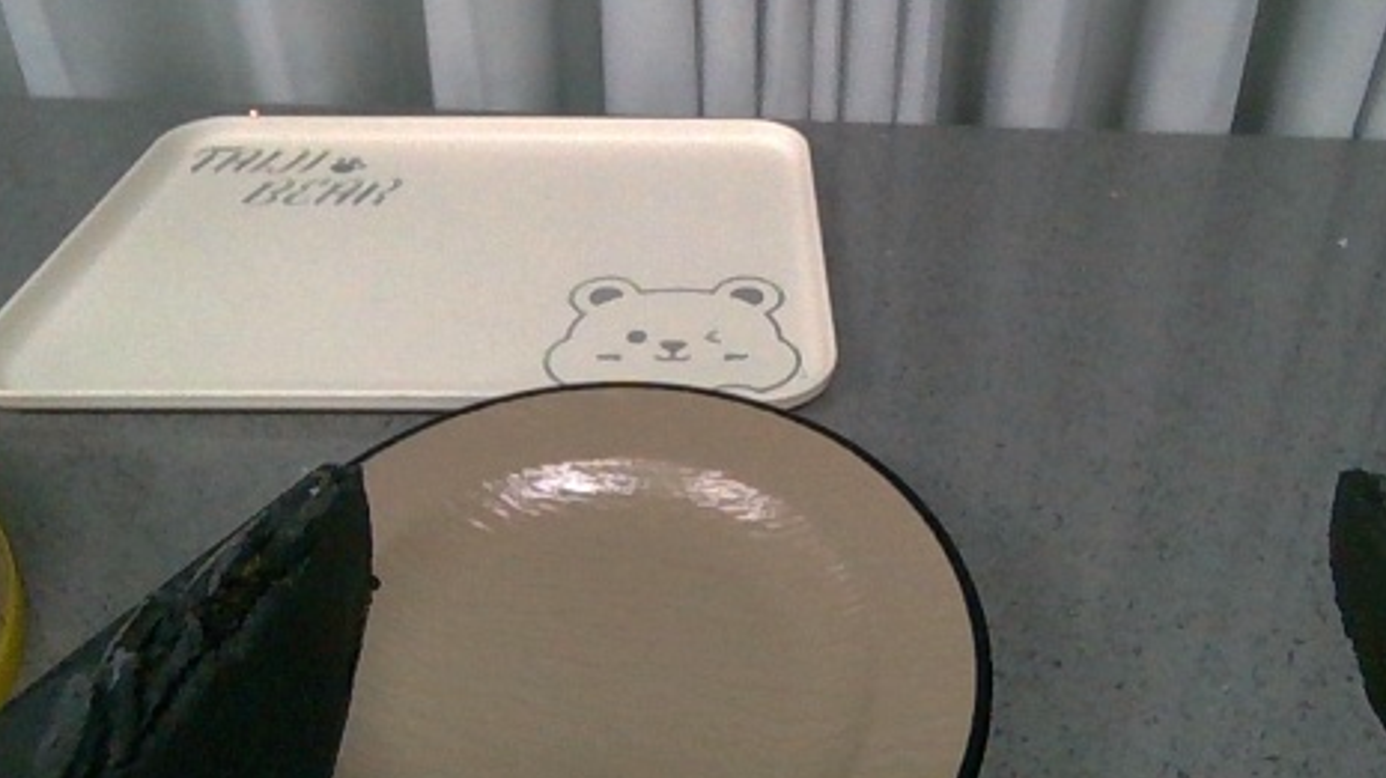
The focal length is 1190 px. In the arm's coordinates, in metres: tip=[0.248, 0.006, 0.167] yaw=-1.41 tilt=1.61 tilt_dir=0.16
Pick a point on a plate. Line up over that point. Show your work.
Plate: pixel (642, 704)
Spot straight below the gripper: below the image
Error right in the image ≈ -0.039 m
Error up in the image ≈ 0.169 m
Image right, in the arm's axes = (cos(yaw), sin(yaw)) = (cos(-1.41), sin(-1.41)) = (0.160, -0.987)
Image up, in the arm's axes = (-sin(yaw), cos(yaw)) = (0.987, 0.160)
Move = error right · image right + error up · image up = -0.039 · (0.160, -0.987) + 0.169 · (0.987, 0.160) = (0.161, 0.066) m
Goal = tip + move = (0.248, 0.006) + (0.161, 0.066) = (0.409, 0.072) m
Length of the move = √(0.161² + 0.066²) = 0.174 m
Lined up already (within 0.02 m)? 0.174 ≥ 0.02, so no
